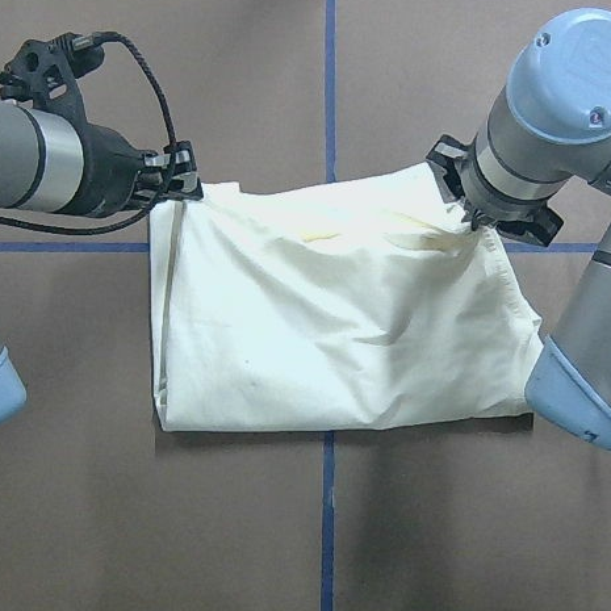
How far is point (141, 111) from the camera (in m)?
0.951
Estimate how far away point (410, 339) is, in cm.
85.3
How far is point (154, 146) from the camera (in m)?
0.936
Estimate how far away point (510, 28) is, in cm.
99.0
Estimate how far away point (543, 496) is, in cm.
81.7
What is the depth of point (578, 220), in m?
0.909
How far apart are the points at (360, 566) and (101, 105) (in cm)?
54.0
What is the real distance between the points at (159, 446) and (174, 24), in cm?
46.9
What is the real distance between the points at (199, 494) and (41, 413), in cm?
16.4
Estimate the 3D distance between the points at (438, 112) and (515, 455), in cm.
37.0
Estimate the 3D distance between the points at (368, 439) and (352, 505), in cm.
6.1
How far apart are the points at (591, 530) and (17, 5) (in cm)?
79.9
